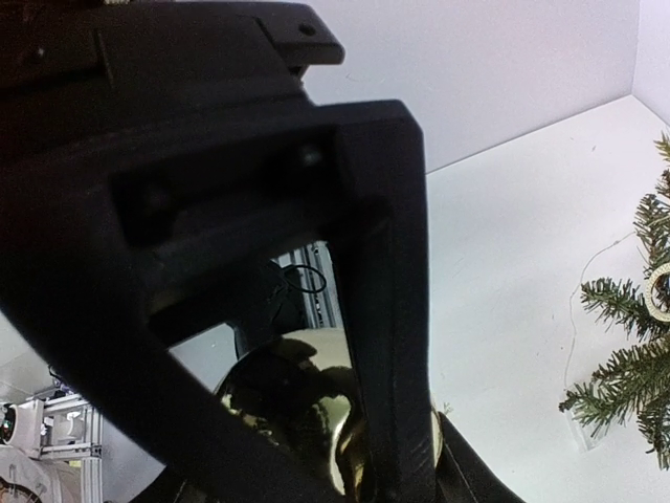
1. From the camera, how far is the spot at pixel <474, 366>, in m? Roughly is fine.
approx. 0.41 m
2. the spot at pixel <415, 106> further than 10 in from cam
yes
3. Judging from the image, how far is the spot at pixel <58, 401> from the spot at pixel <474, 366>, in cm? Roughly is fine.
approx. 90 cm
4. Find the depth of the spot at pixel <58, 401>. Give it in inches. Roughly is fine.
approx. 26 in
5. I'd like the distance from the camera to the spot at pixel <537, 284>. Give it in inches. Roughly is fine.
approx. 17 in
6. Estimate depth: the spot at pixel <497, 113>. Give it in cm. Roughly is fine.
approx. 53 cm
